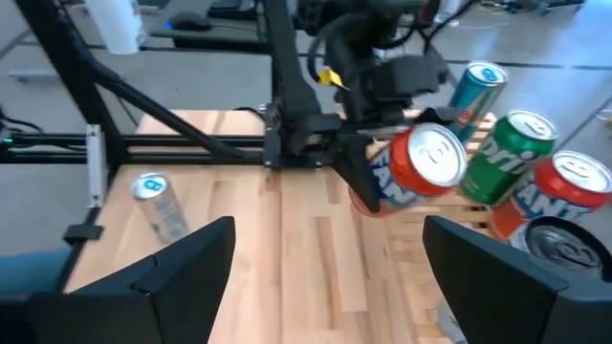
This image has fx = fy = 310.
distance left right from fingers to the green sprite can at (519, 142)?
A. right by 0.229 meters
B. left by 0.229 meters
A

I need the approach-axis distance from the fingertips to the red fanta can at (419, 165).
A. 0.141 meters
B. 0.065 meters
A

From the jaws, how far left or right is the lid at (436, 152)?
A. right by 0.101 meters
B. left by 0.101 meters
A

How deep is the green sprite can at (519, 142) relative to the fingertips, in the gripper's pointing direction?
A. 0.111 meters
B. 0.236 meters
C. 0.161 meters
B

